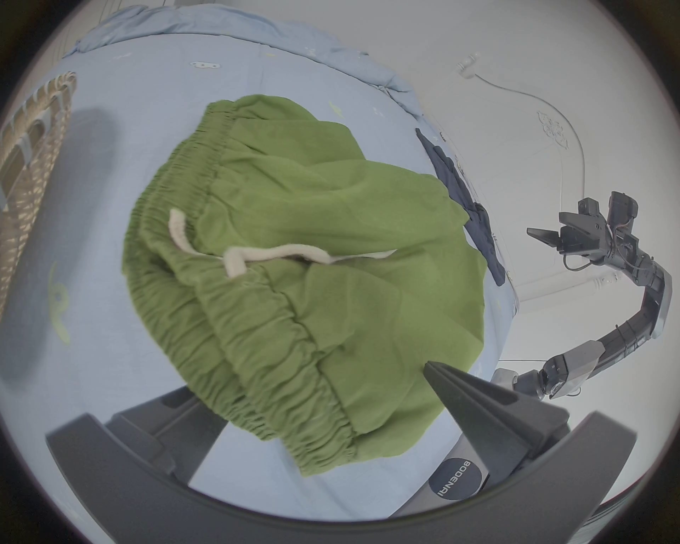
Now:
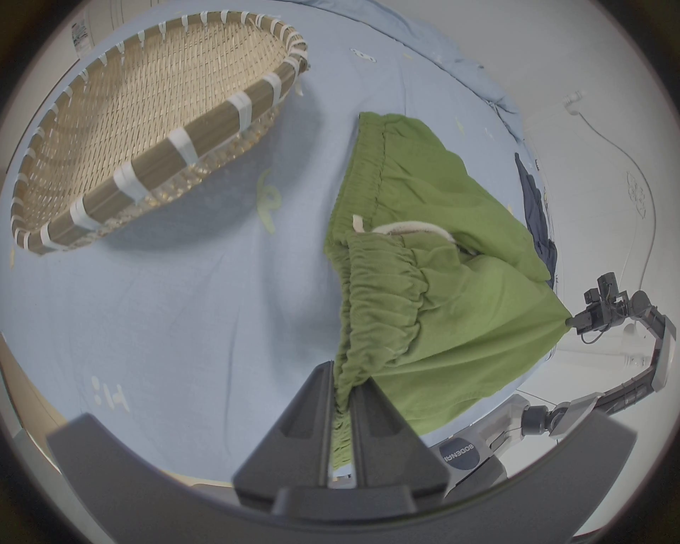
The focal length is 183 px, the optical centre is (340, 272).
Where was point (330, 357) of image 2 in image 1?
[192, 477]
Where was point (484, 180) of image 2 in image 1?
[377, 160]
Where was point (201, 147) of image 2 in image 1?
moved
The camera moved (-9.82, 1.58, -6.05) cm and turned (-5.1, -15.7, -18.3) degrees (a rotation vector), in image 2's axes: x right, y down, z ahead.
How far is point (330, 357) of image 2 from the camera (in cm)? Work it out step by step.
In image 1: (192, 477)
Lens distortion: too large to triangulate
Estimated depth ≈ 14.7 cm
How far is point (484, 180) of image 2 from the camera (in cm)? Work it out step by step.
In image 1: (377, 160)
Lens distortion: too large to triangulate
Estimated depth ≈ 28.0 cm
